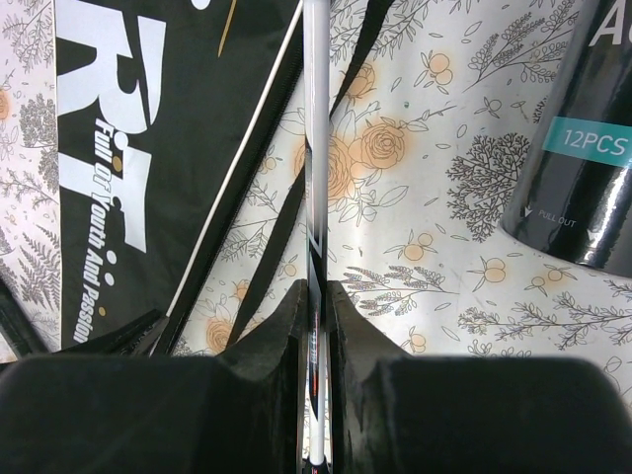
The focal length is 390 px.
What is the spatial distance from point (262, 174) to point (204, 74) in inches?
2.87

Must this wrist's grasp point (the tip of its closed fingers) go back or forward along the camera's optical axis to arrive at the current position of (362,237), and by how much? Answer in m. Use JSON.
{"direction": "forward", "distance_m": 0.099}

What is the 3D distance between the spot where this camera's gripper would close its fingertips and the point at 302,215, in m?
0.118

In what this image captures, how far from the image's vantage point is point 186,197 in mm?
280

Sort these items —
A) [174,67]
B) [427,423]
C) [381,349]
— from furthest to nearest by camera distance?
[174,67]
[381,349]
[427,423]

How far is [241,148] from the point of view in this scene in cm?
25.0

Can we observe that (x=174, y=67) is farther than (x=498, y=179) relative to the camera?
Yes

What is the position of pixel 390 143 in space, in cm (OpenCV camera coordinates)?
(4.1, -5.7, 22.5)

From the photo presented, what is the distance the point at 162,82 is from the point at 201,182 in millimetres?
72

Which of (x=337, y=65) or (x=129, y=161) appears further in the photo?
(x=129, y=161)

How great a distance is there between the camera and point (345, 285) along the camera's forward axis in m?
0.263

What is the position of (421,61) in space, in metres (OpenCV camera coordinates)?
(0.054, -0.097, 0.207)

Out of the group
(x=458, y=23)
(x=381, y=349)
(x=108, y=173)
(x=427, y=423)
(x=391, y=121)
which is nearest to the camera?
(x=427, y=423)

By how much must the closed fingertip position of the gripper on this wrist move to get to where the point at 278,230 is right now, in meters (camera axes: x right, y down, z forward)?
(-0.027, -0.027, 0.123)

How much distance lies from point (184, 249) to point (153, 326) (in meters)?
0.061

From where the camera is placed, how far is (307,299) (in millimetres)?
134

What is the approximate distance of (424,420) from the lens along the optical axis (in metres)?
0.030

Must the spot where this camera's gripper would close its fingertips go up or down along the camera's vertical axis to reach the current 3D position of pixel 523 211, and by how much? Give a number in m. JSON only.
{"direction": "up", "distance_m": 0.032}

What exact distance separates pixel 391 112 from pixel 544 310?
0.142m

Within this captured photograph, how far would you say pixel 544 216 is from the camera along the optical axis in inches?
5.96

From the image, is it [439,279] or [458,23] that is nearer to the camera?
[458,23]

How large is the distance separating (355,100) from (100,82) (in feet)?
0.641

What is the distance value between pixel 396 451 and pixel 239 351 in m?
0.053

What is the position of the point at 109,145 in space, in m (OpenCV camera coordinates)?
(-0.163, -0.074, 0.296)

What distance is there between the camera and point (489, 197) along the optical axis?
21.2 centimetres

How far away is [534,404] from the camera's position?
0.031 meters

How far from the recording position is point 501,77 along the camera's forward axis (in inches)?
7.64
